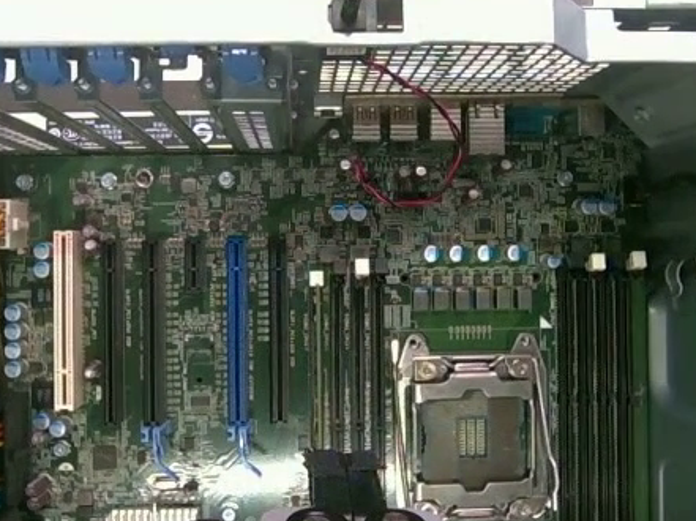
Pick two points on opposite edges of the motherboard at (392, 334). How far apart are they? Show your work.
Physical size ≈ 31.1 cm
Opposite edges: (8, 364), (631, 317)
Apparent size = √((631 − 8)² + (364 − 317)²) = 625 px
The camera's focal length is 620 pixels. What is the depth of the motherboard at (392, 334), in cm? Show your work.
Depth = focal length × physical size ÷ apparent size = 620 × 31.1 ÷ 625 = 30.9 cm
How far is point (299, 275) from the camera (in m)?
0.313
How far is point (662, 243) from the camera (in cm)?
30.6
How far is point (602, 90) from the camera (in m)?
0.266
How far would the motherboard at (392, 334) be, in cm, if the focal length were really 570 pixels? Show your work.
Depth = focal length × physical size ÷ apparent size = 570 × 31.1 ÷ 625 = 28.4 cm
